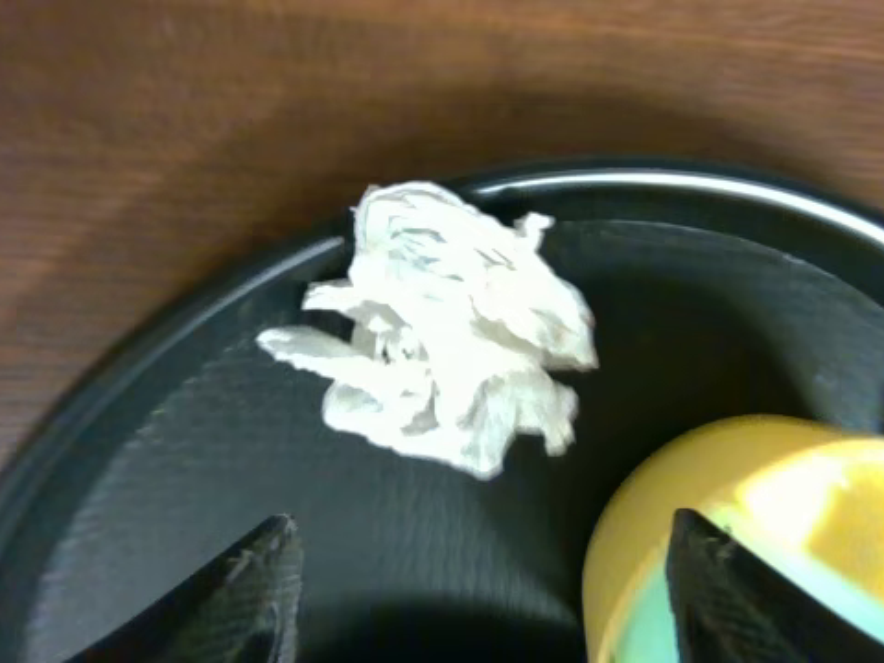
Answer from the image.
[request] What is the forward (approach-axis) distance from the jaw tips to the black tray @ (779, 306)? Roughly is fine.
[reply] Close to 9 cm.
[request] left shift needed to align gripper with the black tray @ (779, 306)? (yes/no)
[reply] No
